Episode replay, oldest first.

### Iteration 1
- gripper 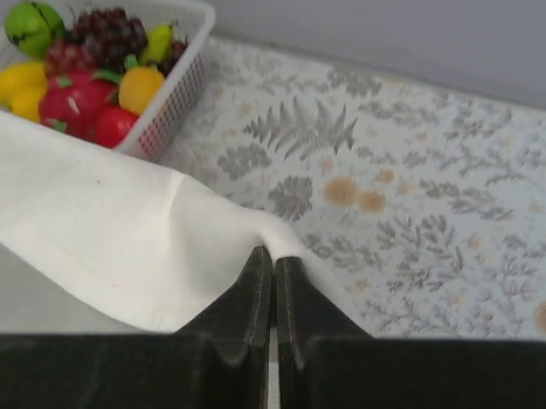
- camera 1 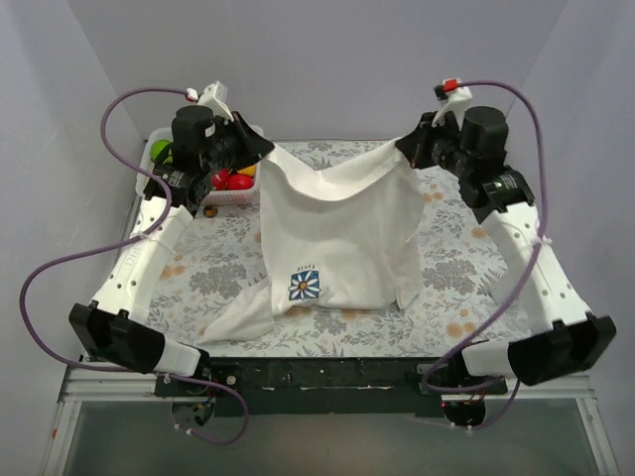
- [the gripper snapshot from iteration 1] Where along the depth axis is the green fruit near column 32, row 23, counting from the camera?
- Maybe 0.660 m.

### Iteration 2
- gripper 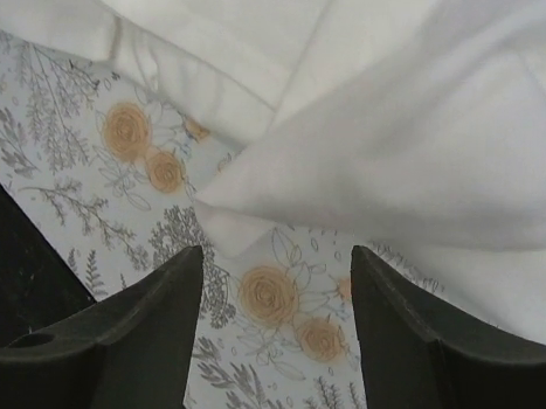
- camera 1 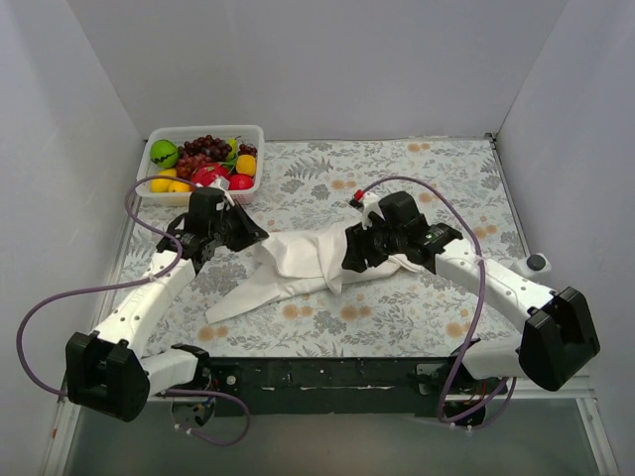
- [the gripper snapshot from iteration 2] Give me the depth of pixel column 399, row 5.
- It's about 0.201 m away.
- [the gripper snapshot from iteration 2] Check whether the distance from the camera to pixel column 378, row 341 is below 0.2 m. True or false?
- True.
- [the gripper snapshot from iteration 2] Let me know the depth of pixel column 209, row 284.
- Maybe 0.304 m.
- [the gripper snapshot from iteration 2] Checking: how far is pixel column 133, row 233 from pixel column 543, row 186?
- 0.255 m or so.
